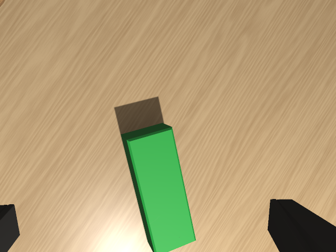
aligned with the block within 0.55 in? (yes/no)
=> No
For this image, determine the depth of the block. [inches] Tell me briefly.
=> Roughly 8.0 in from the viewpoint.
